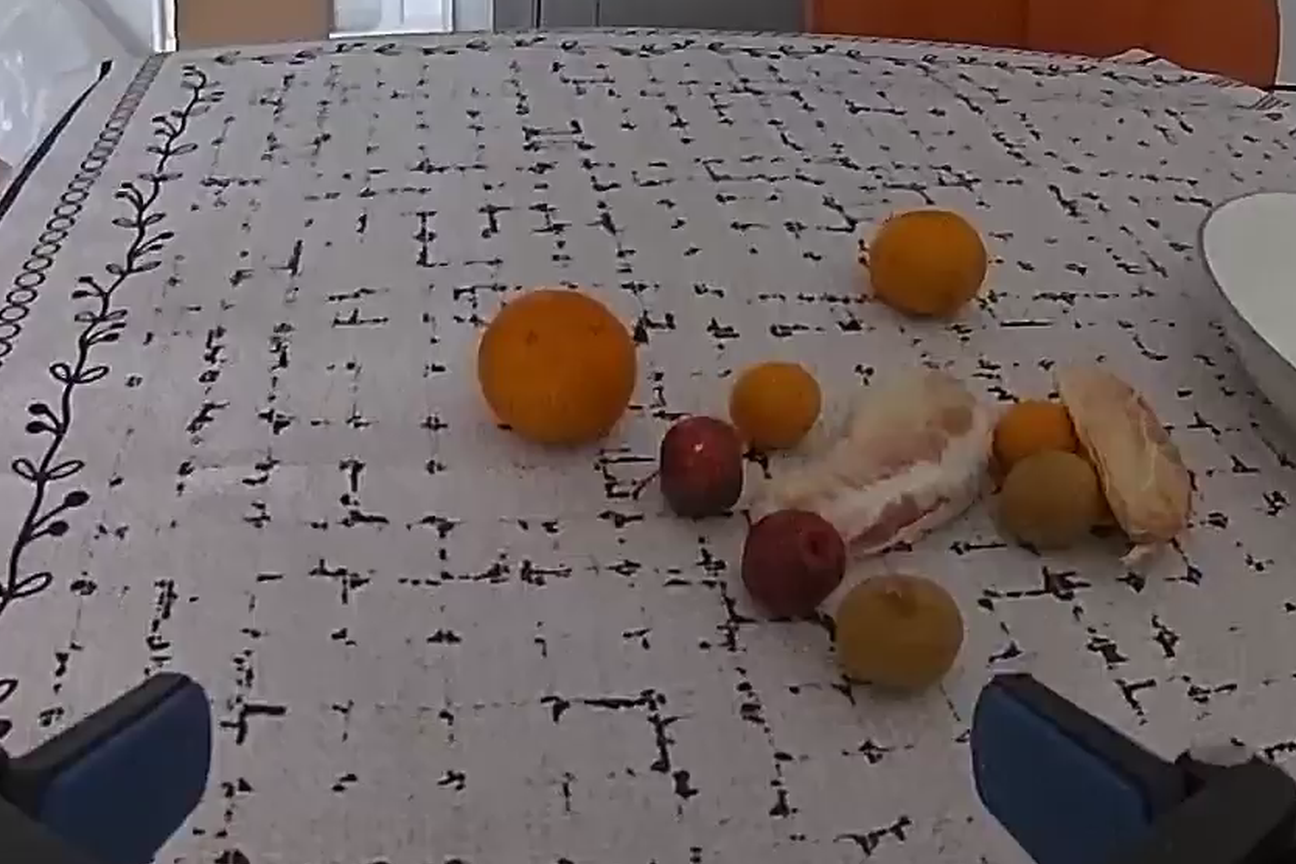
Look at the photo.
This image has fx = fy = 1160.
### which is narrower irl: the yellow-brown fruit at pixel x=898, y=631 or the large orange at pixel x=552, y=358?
the yellow-brown fruit

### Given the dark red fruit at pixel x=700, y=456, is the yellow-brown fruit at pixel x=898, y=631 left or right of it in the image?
right

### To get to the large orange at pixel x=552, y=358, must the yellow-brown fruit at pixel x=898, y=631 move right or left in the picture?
left

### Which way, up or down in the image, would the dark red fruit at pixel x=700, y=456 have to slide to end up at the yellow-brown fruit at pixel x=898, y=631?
down

